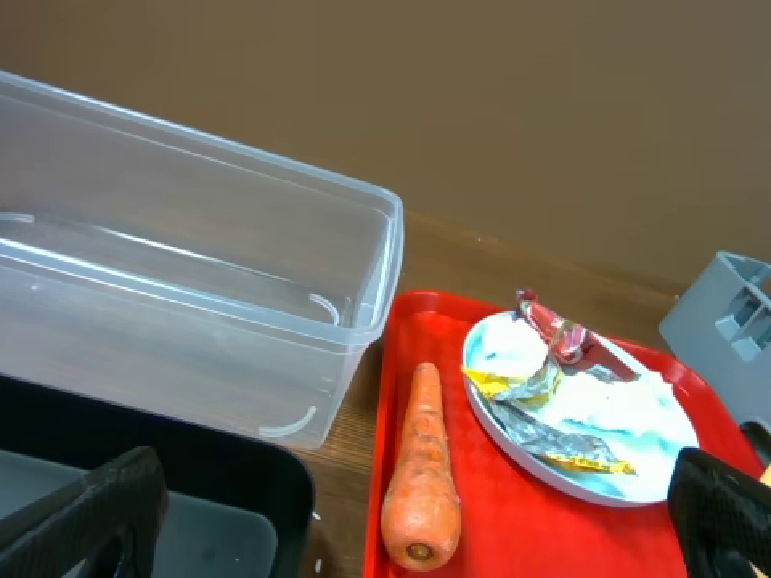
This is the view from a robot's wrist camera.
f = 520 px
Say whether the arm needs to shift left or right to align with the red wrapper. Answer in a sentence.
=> In this image, the red wrapper sits on the gripper's right.
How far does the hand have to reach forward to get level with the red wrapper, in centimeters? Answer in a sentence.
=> For the fingertips to be even with the red wrapper, the arm must advance 25.5 cm.
